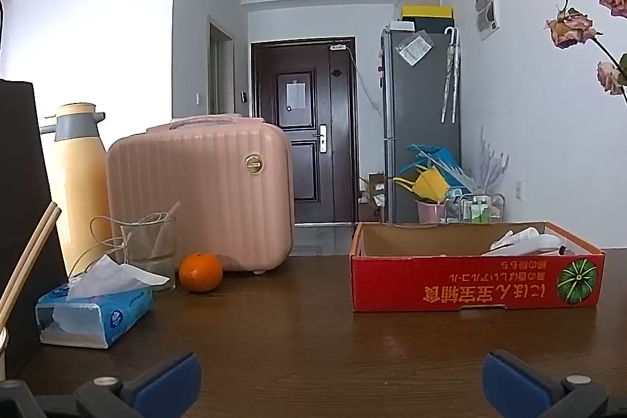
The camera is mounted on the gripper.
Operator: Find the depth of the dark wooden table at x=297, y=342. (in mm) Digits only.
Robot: 449
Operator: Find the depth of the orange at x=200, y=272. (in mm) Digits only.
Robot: 591
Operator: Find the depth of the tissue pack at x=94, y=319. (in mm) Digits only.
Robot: 411
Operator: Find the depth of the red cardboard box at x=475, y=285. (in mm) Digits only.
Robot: 503
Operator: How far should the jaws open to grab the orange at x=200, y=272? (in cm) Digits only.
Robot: 6.6
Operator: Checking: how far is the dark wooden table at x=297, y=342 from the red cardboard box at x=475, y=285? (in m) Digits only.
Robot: 0.216
